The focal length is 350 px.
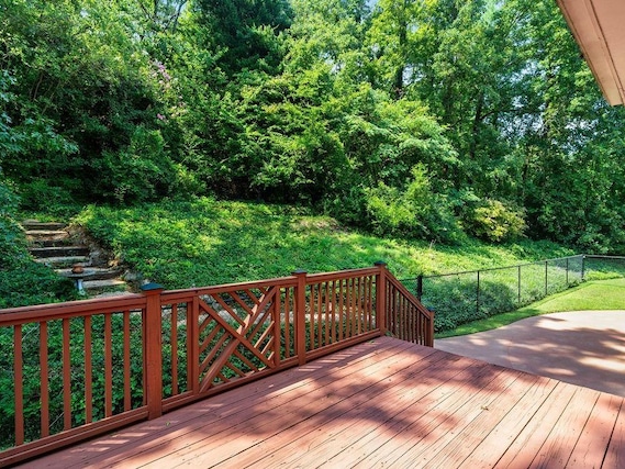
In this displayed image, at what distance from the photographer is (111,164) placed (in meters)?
7.89

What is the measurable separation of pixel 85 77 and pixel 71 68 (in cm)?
44

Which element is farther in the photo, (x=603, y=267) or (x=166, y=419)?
(x=603, y=267)

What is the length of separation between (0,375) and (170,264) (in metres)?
2.60

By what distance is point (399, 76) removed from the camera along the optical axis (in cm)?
1545

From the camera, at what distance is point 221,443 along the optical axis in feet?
7.18

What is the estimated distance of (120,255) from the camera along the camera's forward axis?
19.2 feet

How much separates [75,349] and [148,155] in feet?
19.2

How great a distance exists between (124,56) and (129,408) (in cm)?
804

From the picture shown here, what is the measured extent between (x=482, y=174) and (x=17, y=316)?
1539 centimetres

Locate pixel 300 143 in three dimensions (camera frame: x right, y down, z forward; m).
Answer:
(-0.33, -2.61, 10.15)

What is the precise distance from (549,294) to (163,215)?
10.2 m

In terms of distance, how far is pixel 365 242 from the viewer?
963 cm

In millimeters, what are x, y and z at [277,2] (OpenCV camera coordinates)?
(-1238, -8294, 12706)

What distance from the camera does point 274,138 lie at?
10433 mm

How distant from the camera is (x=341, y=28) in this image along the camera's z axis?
15062mm

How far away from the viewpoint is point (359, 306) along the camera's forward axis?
13.5ft

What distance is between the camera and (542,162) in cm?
1594

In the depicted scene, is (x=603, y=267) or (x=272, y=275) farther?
(x=603, y=267)

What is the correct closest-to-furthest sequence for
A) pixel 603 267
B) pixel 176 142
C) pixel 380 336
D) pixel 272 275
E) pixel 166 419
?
1. pixel 166 419
2. pixel 380 336
3. pixel 272 275
4. pixel 176 142
5. pixel 603 267

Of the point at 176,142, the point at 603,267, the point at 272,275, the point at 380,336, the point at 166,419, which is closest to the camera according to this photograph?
the point at 166,419

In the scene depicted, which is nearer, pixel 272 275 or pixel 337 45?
pixel 272 275

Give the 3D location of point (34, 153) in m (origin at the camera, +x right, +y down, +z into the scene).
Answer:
(-5.69, -1.67, 7.51)
